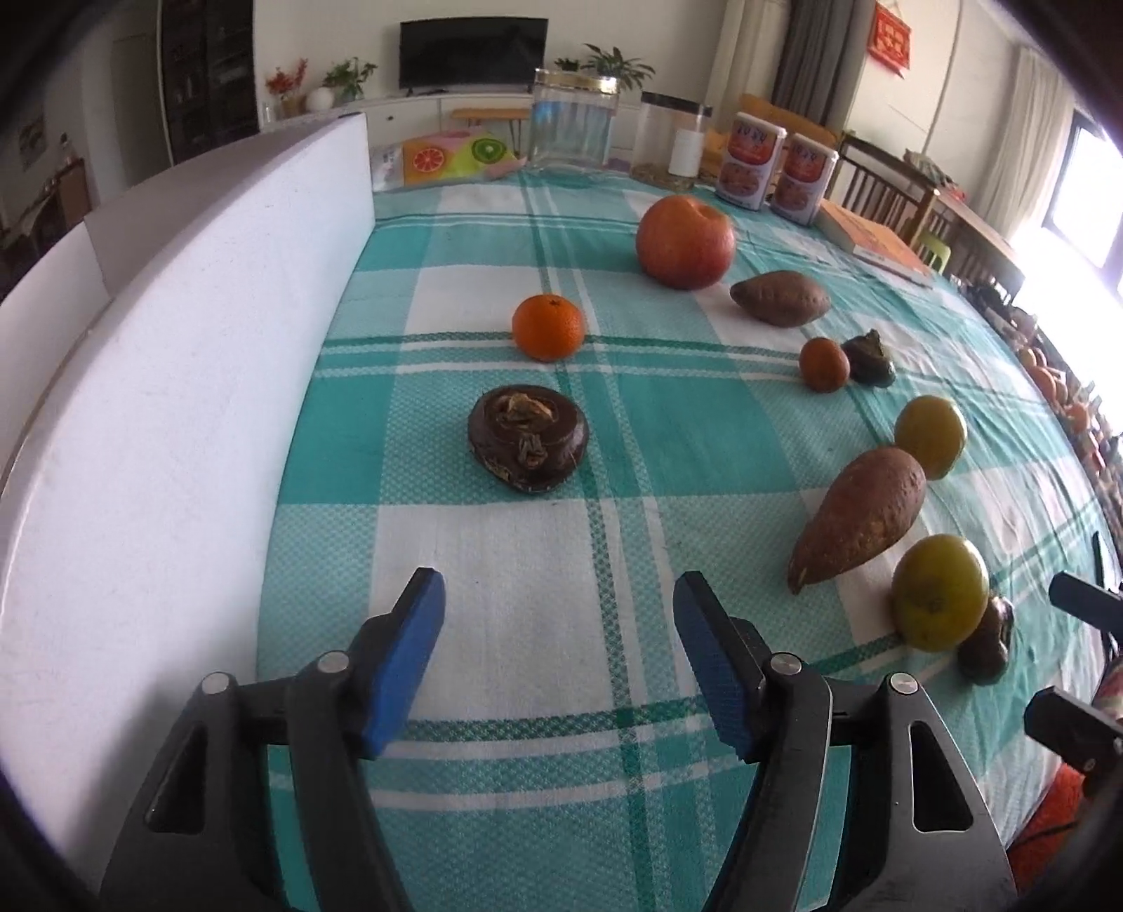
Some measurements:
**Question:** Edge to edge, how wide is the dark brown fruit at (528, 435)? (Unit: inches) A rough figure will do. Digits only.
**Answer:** 2

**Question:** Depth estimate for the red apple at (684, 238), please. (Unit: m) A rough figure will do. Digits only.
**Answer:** 0.23

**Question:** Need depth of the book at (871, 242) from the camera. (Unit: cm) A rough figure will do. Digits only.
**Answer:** 41

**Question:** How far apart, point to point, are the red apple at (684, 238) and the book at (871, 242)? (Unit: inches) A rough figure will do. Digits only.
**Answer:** 16

